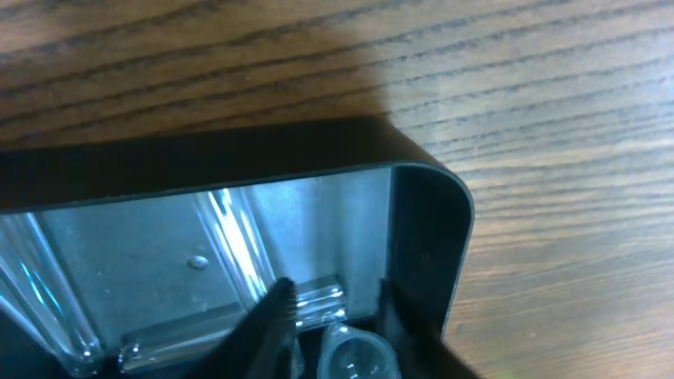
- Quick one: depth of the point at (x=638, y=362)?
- I'd estimate 268 millimeters.
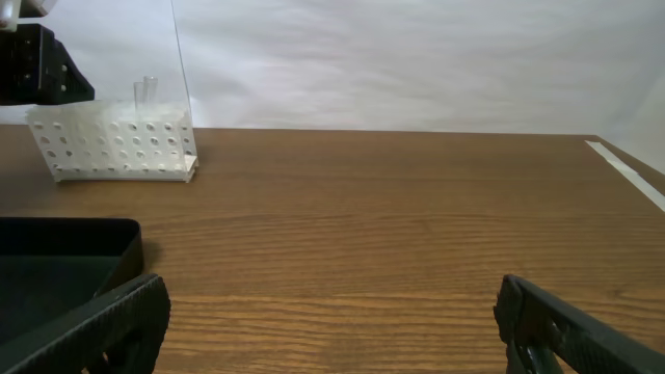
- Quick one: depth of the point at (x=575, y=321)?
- I'd estimate 70 millimeters.
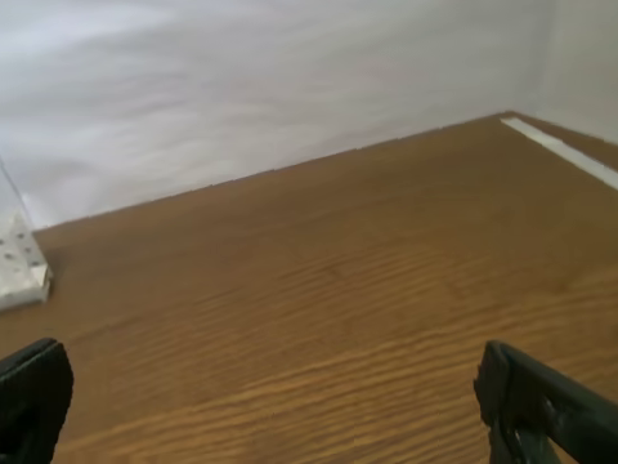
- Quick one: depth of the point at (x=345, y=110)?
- I'd estimate 641 millimeters.
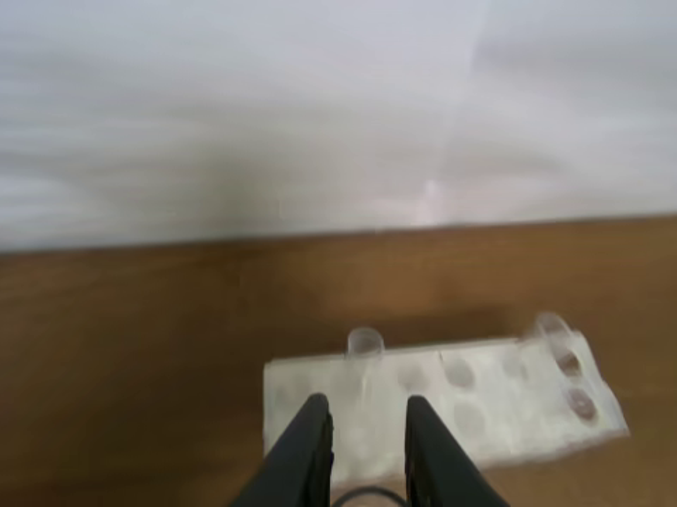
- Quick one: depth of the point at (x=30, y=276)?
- I'd estimate 366 millimeters.
